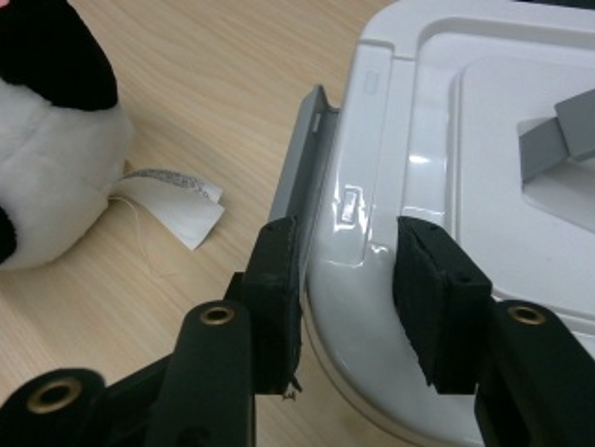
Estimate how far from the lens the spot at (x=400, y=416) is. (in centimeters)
approximately 9 centimeters

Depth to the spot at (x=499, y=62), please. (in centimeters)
approximately 18 centimeters

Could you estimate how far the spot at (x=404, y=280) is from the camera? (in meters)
approximately 0.10 meters

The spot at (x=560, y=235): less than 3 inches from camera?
no

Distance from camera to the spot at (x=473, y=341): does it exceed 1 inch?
yes

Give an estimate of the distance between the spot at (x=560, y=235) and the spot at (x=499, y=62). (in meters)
approximately 0.09 meters

